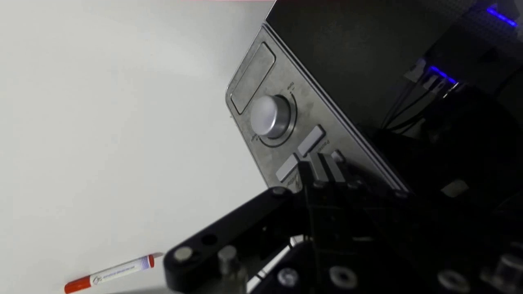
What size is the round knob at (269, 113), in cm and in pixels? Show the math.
True size: about 2.9 cm
Edges: (267, 137), (272, 96)
Apparent size = sqrt((272 - 267)^2 + (137 - 96)^2) = 41 px
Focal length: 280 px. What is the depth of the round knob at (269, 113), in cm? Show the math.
Depth = focal length * true size / apparent size = 280 * 2.9 / 41 = 19.8 cm
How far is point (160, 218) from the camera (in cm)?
42.4
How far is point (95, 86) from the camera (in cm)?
23.0
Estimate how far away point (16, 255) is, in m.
0.351
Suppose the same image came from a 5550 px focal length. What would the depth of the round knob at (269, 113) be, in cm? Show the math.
Depth = focal length * true size / apparent size = 5550 * 2.9 / 41 = 392.6 cm
